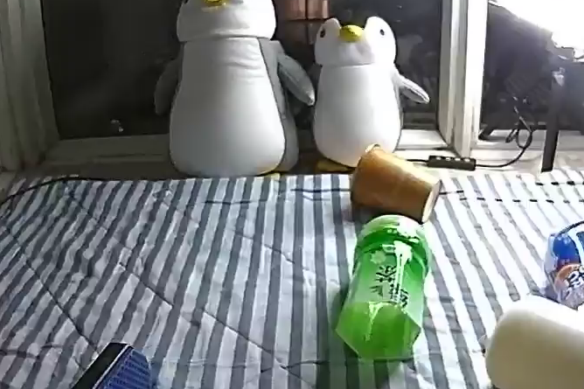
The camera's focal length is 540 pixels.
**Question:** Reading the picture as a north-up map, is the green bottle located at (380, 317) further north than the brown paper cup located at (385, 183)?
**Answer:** no

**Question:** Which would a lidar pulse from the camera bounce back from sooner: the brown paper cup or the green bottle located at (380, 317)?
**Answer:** the green bottle

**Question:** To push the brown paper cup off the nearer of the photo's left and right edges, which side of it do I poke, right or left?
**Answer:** left

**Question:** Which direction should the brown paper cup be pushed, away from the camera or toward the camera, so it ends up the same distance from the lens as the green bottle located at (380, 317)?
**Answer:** toward the camera

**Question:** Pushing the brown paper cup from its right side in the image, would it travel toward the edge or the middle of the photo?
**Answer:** the middle

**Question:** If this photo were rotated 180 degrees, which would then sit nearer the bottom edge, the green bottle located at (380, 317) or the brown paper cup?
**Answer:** the brown paper cup

